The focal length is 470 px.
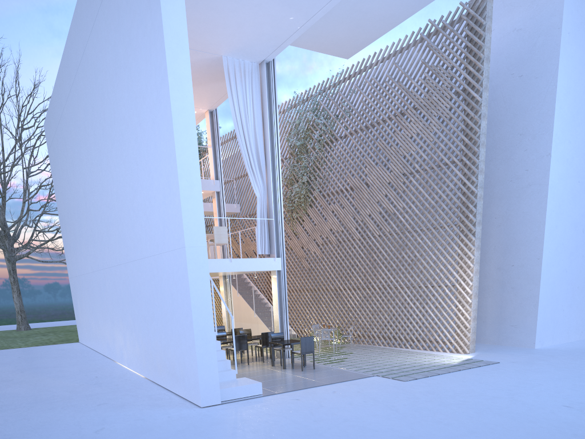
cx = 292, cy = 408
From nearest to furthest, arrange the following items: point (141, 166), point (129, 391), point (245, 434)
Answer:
point (245, 434) < point (141, 166) < point (129, 391)

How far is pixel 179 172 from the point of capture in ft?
12.3

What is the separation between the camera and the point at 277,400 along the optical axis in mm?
4415

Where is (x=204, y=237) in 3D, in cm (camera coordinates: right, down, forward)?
(-74, -145, 397)

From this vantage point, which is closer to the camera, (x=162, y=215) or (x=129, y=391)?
(x=162, y=215)

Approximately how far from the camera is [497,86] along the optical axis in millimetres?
6427

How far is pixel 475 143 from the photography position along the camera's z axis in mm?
5849

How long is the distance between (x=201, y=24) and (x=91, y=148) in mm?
2166

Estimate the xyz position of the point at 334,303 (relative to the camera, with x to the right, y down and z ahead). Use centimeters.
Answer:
(74, -185, 826)

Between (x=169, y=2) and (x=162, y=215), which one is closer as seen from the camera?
(x=169, y=2)

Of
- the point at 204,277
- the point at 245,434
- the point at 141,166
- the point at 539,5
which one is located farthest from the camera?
the point at 539,5

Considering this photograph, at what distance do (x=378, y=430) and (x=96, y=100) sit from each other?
5.23 meters

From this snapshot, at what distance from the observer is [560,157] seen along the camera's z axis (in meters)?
6.10

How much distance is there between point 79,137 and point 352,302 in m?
4.72

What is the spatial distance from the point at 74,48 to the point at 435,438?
6751mm

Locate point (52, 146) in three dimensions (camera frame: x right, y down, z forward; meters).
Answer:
(-4.59, -5.01, 8.98)

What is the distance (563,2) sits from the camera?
5574 mm

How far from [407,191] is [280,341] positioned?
9.40 feet

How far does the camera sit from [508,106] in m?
6.34

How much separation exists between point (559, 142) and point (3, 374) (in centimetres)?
814

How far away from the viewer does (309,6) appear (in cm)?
474

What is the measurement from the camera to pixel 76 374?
20.9 ft

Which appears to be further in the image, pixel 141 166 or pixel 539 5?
pixel 539 5
